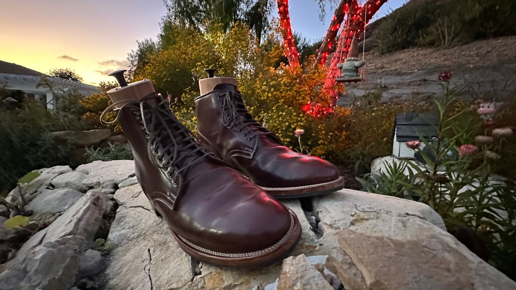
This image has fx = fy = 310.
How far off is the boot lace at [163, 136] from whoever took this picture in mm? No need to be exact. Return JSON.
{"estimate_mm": 386}

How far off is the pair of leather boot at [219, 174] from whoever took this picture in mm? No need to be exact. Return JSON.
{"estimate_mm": 365}

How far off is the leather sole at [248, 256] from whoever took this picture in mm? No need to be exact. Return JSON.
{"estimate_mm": 299}

